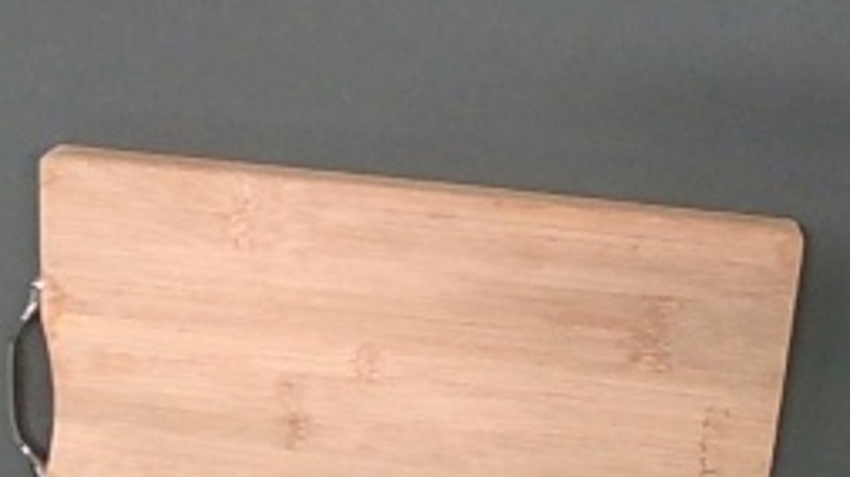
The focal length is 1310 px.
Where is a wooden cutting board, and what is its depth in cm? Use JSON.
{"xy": [425, 428], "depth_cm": 57.8}
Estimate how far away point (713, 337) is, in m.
0.553
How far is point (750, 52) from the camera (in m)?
0.537
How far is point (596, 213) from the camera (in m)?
0.548
